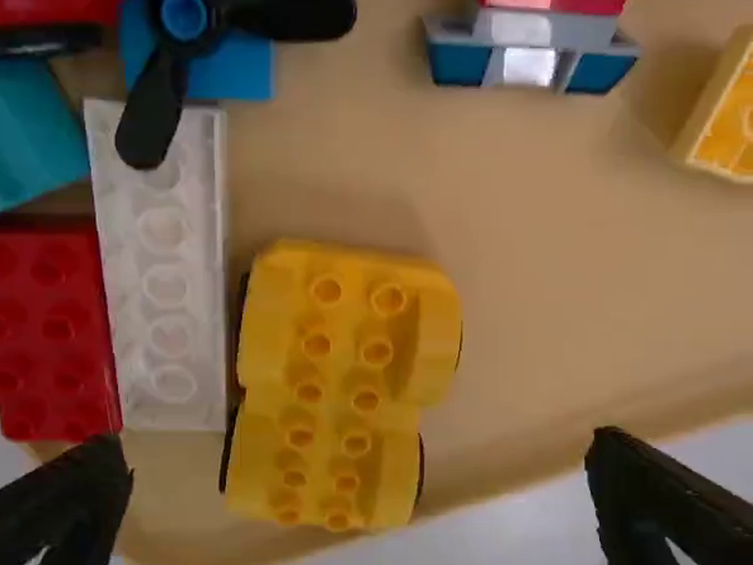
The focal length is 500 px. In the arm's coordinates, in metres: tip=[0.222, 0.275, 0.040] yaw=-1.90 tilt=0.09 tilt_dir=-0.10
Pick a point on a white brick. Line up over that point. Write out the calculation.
White brick: at (166, 273)
Spot straight below the gripper: (362, 342)
Error right in the image ≈ -0.054 m
Error up in the image ≈ 0.018 m
Image right, in the arm's axes = (cos(yaw), sin(yaw)) = (cos(-1.90), sin(-1.90)) = (-0.323, -0.946)
Image up, in the arm's axes = (-sin(yaw), cos(yaw)) = (0.946, -0.323)
Move = error right · image right + error up · image up = -0.054 · (-0.323, -0.946) + 0.018 · (0.946, -0.323) = (0.034, 0.045) m
Goal = tip + move = (0.222, 0.275) + (0.034, 0.045) = (0.256, 0.320) m
Distance to move = √(0.034² + 0.045²) = 0.056 m
Lined up to begin with (within 0.02 m)? 0.056 ≥ 0.02, so no
